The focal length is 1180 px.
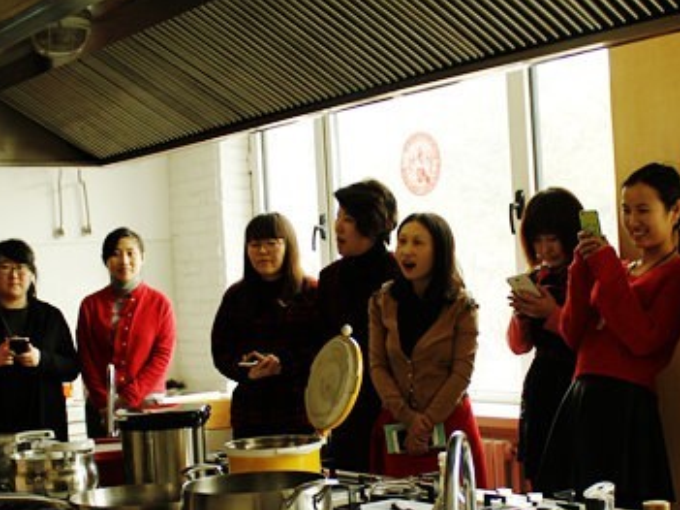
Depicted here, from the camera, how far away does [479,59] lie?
7.56 ft

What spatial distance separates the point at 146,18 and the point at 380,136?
360 cm

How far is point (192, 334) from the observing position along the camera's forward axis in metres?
7.07

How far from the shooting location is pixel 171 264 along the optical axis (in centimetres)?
721

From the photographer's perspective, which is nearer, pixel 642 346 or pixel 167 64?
pixel 167 64

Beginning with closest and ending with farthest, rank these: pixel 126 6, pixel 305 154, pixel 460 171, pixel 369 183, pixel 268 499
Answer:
pixel 268 499, pixel 126 6, pixel 369 183, pixel 460 171, pixel 305 154

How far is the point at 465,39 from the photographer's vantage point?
227 cm

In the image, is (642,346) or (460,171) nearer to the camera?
(642,346)

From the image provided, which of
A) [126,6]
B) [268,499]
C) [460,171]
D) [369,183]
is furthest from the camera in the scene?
[460,171]

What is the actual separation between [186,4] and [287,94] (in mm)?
384

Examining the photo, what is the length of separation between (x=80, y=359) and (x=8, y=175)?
73.1 inches

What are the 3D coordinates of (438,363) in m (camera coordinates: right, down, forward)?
(0.31, 0.34, 3.69)

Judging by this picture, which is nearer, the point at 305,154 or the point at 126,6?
the point at 126,6

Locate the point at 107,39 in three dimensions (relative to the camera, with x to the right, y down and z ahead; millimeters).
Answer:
(-518, -477, 2646)

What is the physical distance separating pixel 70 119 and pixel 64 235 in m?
3.68

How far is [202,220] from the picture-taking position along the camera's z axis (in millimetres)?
7015

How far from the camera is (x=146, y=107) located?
2975mm

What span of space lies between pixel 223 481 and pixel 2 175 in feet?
15.8

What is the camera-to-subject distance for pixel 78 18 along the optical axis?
8.45 feet

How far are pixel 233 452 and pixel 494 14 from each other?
1.02 metres

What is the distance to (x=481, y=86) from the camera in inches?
214

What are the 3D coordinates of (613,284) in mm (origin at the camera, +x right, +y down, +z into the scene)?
(761, 82, 3303)

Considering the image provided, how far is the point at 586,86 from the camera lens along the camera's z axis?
4935 mm
